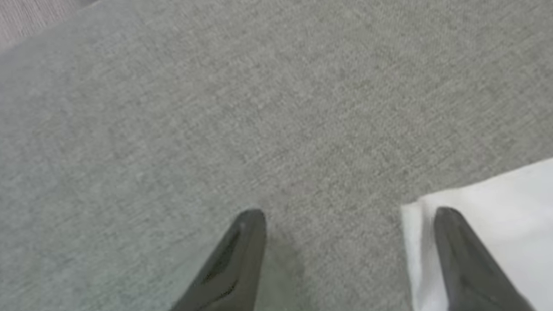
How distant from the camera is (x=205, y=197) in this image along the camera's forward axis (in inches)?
4.69

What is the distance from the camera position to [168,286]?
11.1cm

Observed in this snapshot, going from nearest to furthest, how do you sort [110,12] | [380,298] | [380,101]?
[380,298]
[380,101]
[110,12]

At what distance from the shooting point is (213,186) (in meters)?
0.120

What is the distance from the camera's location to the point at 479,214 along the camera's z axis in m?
0.105

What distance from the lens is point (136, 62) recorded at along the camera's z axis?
142mm

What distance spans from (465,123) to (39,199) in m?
0.120

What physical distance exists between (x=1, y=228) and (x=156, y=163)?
1.74 inches

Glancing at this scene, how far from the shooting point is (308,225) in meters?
0.112

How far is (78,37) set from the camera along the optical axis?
15.1 centimetres

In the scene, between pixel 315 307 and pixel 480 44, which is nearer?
pixel 315 307

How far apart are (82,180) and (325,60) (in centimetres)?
7.7

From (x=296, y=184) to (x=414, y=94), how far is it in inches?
1.73

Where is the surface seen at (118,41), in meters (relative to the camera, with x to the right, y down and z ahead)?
(-0.049, -0.036, 0.147)

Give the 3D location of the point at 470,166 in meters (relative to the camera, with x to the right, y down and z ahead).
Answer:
(0.053, 0.003, 0.111)

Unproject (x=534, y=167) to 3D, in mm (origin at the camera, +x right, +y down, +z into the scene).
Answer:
(70, 3, 107)

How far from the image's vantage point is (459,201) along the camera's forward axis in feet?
0.352

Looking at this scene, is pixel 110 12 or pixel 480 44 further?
pixel 110 12

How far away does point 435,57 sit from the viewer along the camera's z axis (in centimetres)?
12.7

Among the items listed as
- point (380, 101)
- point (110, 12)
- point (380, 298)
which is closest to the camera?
point (380, 298)

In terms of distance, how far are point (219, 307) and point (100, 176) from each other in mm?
67

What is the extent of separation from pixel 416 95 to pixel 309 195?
1.72 inches
